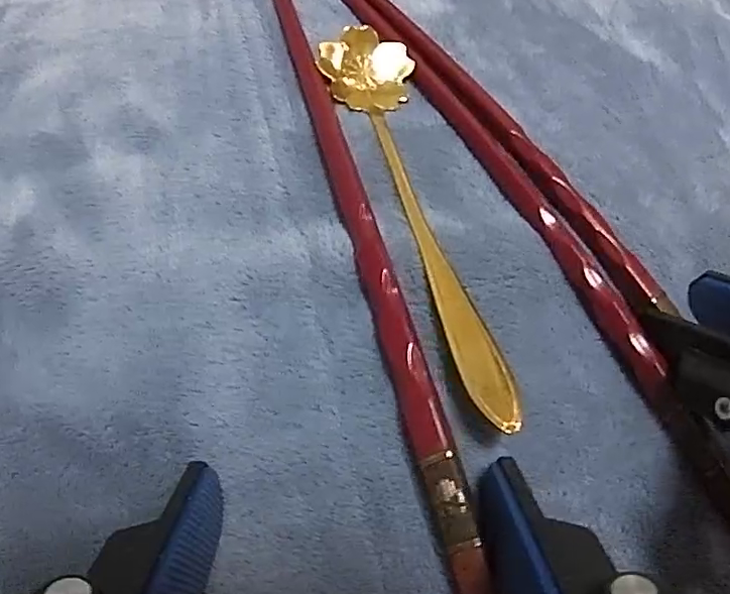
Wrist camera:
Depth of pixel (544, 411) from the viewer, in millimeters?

128 mm.

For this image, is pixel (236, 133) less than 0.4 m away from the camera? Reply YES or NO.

YES.

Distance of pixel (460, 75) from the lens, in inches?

6.9 in.

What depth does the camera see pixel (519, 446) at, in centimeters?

12.4 cm.

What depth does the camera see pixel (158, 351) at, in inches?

4.8 in.

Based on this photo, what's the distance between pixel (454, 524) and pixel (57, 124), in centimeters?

13.8 cm.

